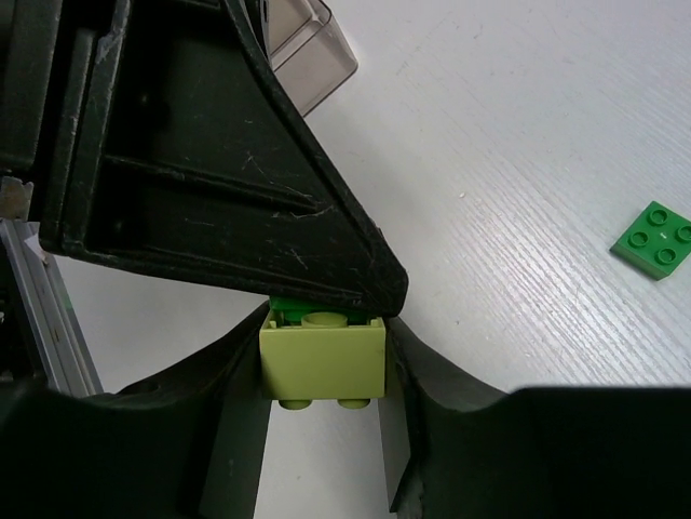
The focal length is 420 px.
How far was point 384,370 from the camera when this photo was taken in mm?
110

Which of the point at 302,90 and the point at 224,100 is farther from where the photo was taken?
the point at 302,90

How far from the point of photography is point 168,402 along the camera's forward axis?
61 mm

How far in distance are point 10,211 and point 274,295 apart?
0.197 feet

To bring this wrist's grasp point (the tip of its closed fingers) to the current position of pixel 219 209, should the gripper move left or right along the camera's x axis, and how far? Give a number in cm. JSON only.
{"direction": "left", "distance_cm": 2.5}

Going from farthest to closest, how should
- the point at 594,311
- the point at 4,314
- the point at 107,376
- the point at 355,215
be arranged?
the point at 4,314
the point at 107,376
the point at 594,311
the point at 355,215

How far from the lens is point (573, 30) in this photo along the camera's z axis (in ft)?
0.965

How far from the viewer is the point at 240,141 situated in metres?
0.104

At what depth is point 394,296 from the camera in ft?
0.376

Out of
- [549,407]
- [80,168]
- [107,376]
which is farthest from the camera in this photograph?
[107,376]

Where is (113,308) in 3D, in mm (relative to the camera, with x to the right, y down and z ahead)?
(-222, 41, 402)

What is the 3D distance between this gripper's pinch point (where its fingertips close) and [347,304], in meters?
0.038

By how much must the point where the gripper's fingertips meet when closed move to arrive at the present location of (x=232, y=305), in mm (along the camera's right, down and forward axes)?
(-88, 16, 204)

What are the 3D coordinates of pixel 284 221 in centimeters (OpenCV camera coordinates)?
(-1.6, -1.1, 10.8)

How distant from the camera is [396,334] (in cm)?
11.1

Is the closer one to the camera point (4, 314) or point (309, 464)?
point (309, 464)

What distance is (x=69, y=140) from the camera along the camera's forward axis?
89 mm

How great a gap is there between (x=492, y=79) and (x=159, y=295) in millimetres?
332

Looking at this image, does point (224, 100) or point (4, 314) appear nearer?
point (224, 100)

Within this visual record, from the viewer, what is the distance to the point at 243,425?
0.092 m

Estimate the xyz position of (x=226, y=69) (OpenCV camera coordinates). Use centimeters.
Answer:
(-2.9, -4.7, 10.1)

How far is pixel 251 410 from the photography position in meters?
0.099

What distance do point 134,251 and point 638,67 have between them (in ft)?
1.063

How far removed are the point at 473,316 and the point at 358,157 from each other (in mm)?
152

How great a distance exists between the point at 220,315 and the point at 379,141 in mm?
194

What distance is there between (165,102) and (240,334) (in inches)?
2.36

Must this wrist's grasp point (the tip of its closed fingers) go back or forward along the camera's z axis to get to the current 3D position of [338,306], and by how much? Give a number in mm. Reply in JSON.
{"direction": "back", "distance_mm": 37}
